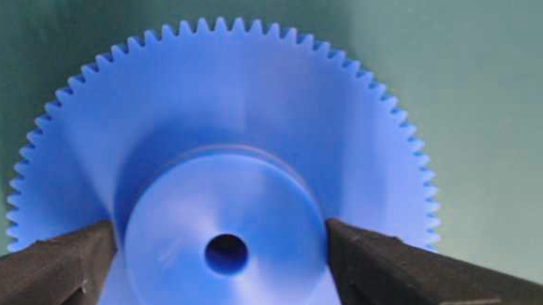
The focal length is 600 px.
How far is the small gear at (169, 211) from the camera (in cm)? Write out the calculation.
Real span ≈ 12.8 cm
Endpoints: (7, 215), (436, 207)
Apparent span = √((436 − 7)² + (215 − 207)²) = 429 px
Depth = focal length × real span / apparent span = 600 × 12.8 / 429 = 17.9 cm
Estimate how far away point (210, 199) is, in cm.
16.6
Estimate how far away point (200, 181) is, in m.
0.17
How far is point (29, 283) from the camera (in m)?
0.11
